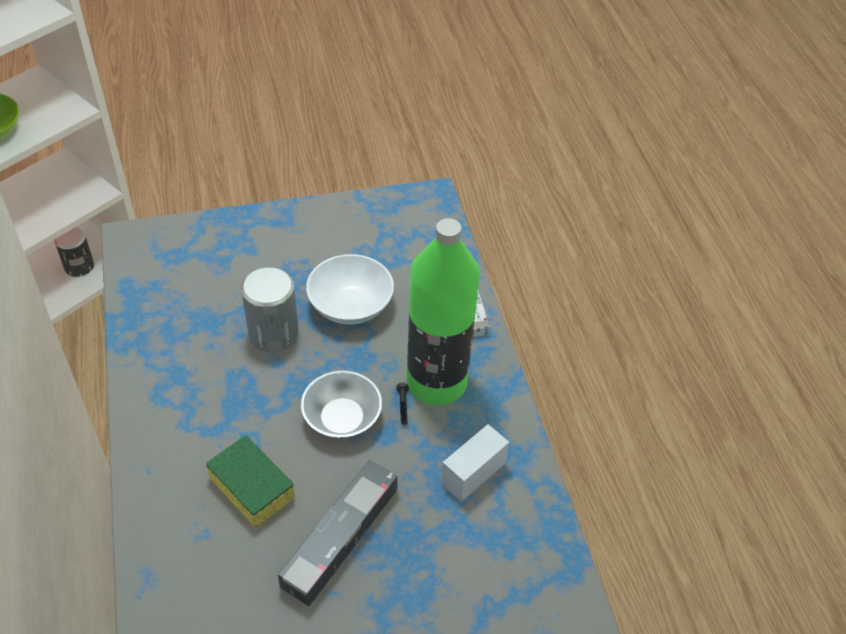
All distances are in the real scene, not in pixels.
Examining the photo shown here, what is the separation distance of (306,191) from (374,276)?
4.195 ft

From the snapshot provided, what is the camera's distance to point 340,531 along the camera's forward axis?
1224 millimetres

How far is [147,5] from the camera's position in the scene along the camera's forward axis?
10.804 feet

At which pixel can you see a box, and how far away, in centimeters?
(337, 533), 122.2 centimeters

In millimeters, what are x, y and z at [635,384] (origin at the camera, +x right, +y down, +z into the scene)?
(508, 161, 2350)

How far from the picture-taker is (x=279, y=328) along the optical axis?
1406 mm

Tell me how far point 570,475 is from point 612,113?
4.278 feet

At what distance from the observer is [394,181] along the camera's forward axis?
2778 mm

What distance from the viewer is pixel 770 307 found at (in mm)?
2522

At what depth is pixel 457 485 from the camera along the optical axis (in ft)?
4.198

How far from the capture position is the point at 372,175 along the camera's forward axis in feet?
9.158

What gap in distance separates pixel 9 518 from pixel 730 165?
2.253 meters

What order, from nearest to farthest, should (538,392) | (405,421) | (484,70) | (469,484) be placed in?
(469,484) < (405,421) < (538,392) < (484,70)

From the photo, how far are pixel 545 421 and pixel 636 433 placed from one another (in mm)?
211

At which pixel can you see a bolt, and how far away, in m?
(402, 392), 1.393 m

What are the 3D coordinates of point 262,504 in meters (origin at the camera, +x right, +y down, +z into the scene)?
(-0.203, 0.237, 1.245)

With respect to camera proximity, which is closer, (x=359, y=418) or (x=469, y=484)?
(x=469, y=484)

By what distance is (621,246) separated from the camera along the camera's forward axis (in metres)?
2.644

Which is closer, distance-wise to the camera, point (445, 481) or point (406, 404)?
point (445, 481)
